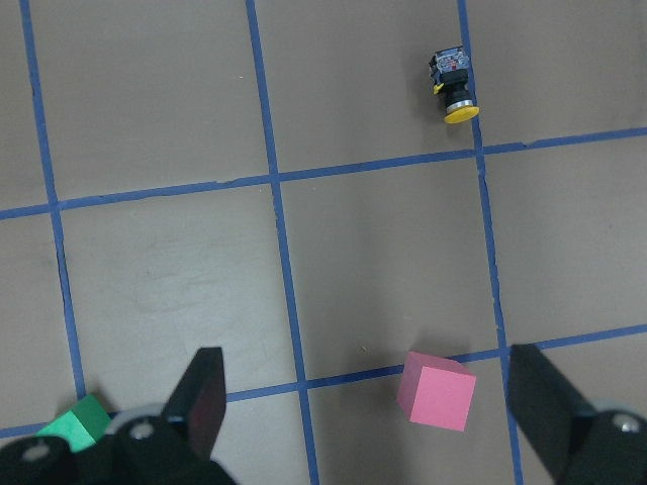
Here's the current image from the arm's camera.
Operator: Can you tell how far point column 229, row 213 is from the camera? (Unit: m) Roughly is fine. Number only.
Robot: 0.52
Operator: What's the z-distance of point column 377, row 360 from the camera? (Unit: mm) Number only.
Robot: 541
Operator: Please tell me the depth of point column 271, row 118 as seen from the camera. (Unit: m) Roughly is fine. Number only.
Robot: 0.53
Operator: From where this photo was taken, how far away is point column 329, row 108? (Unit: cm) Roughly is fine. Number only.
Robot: 53
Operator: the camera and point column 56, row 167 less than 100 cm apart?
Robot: yes
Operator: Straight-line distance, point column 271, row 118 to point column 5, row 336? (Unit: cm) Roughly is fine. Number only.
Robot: 37
